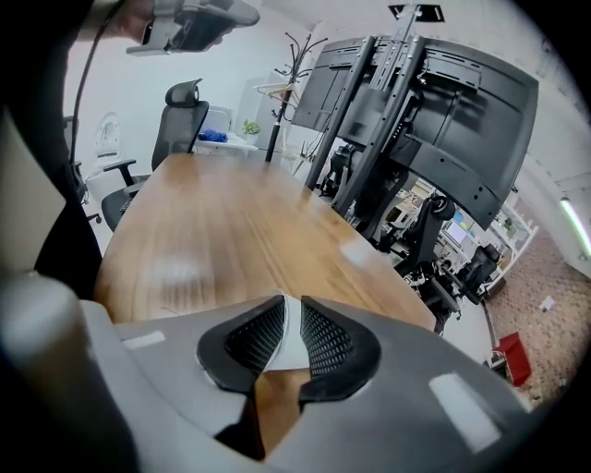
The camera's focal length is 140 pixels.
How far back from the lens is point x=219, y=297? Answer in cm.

15.1 cm

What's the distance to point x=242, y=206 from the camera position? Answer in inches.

12.7 in

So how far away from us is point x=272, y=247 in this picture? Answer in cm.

25.2 cm

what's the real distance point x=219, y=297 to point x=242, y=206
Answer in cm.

22.5 cm

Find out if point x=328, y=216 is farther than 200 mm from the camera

yes

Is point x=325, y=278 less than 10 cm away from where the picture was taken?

no

